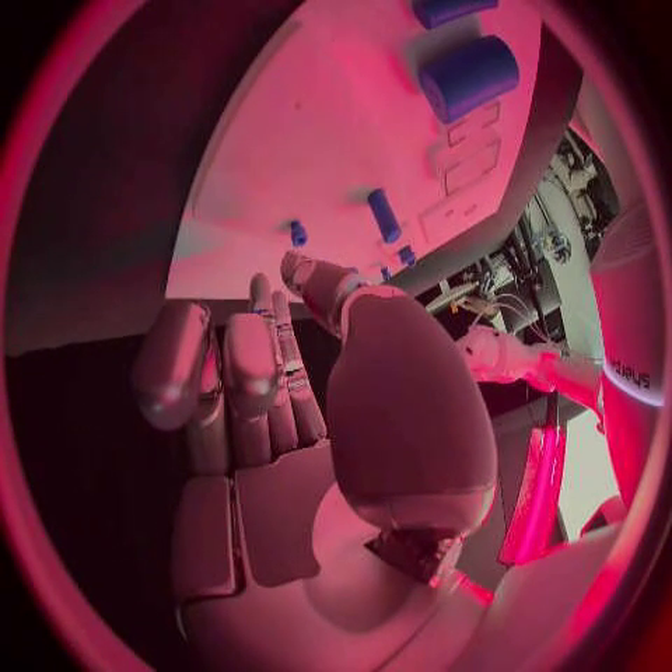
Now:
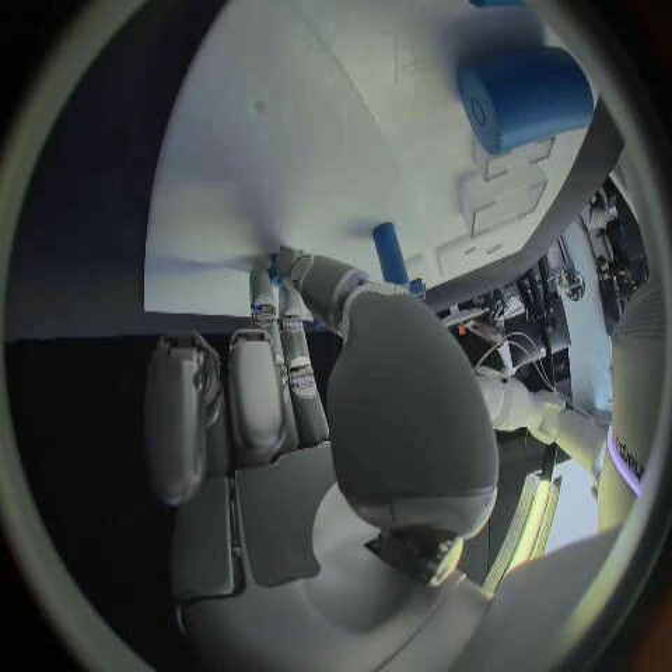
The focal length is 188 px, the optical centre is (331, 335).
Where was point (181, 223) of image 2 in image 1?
[214, 199]
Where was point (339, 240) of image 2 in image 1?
[338, 212]
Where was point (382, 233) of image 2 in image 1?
[376, 198]
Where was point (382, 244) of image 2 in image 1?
[377, 207]
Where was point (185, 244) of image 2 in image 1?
[214, 221]
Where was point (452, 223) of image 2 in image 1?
[430, 189]
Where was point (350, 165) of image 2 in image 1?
[347, 147]
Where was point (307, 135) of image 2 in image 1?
[317, 126]
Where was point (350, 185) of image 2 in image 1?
[347, 163]
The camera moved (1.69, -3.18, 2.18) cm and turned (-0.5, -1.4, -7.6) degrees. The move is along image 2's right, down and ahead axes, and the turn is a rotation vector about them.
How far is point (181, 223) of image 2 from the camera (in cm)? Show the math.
Same point in image 1: (214, 199)
Lens distortion: too large to triangulate
Depth by eye ≈ 7.4 cm
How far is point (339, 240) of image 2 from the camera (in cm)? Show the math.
Same point in image 1: (338, 212)
Lens distortion: too large to triangulate
Depth by eye ≈ 13.8 cm
